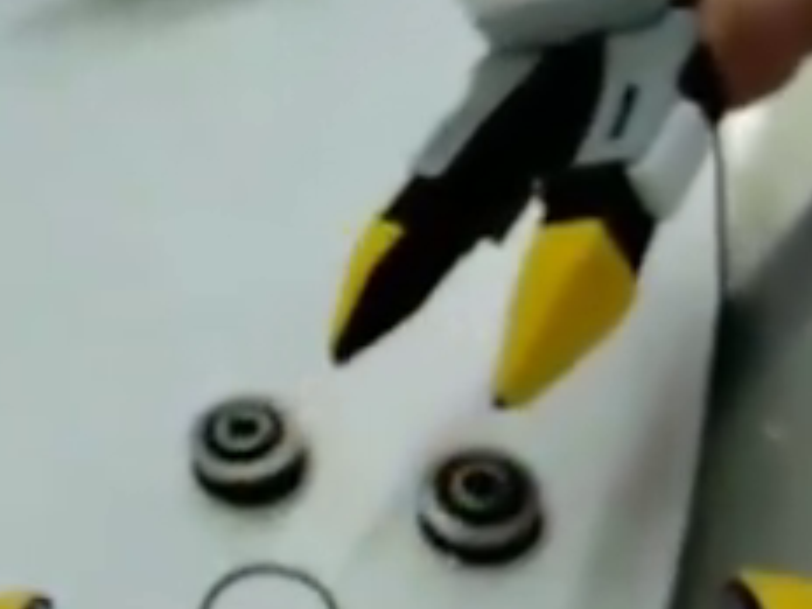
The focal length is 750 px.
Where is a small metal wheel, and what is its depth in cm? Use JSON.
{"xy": [253, 460], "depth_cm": 25.1}
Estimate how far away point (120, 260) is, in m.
0.383
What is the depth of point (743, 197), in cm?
43.3
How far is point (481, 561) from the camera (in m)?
0.230
